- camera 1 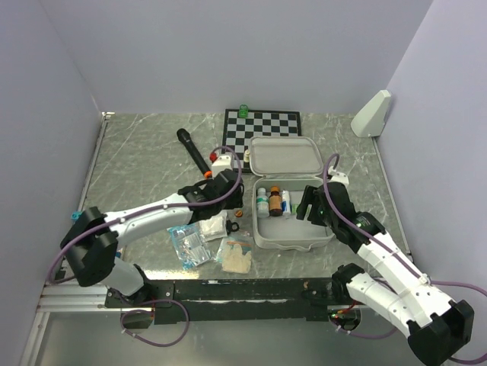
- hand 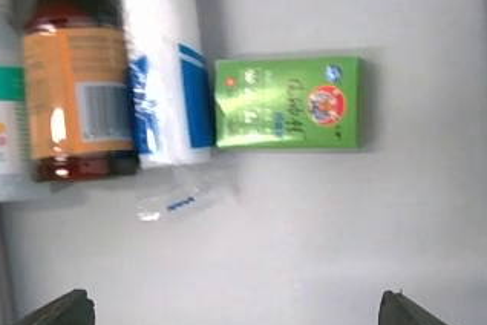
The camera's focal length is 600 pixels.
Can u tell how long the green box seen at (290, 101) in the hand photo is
Around 57 mm, longest side.
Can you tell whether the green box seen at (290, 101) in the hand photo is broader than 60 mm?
no
